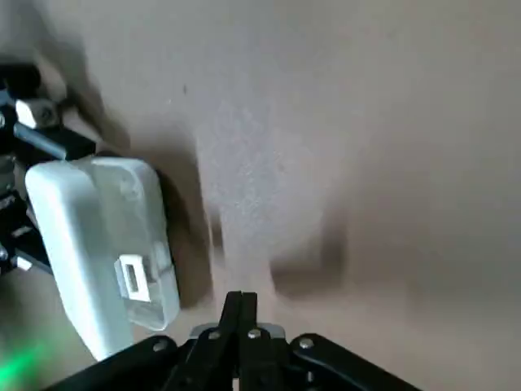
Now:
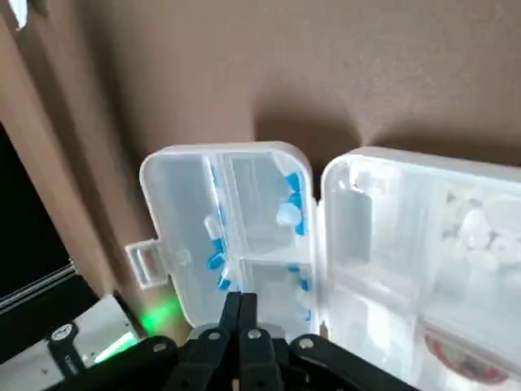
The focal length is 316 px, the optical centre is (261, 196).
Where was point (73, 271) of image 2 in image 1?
out of view
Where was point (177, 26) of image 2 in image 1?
out of view
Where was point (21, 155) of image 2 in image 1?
out of view
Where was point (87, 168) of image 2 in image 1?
out of view
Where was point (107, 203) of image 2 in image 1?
out of view
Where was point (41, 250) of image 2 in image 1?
out of view
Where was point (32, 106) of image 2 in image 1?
out of view
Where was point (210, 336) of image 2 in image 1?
on the gripper
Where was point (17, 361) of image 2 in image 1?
out of view
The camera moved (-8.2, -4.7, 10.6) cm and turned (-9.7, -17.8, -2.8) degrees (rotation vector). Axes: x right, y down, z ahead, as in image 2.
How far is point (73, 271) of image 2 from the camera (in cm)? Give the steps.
In image 1: out of view, so can't triangulate
Estimated depth ~ 122.3 cm
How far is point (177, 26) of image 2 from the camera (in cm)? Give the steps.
In image 1: out of view, so can't triangulate
Estimated depth ~ 16.5 cm
